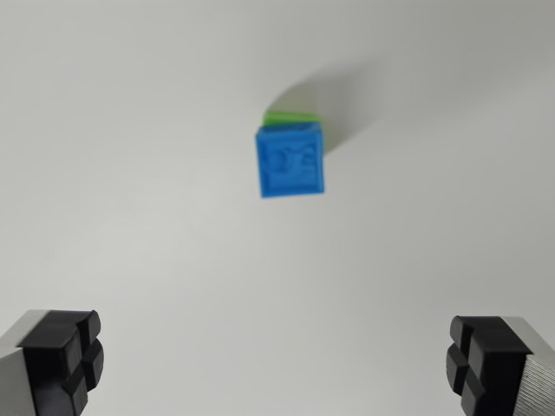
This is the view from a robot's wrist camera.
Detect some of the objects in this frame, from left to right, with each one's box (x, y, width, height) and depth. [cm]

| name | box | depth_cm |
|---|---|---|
| blue toy block | [257, 122, 67, 76] | 35.9 |
| green toy block | [263, 110, 58, 16] | 40.4 |

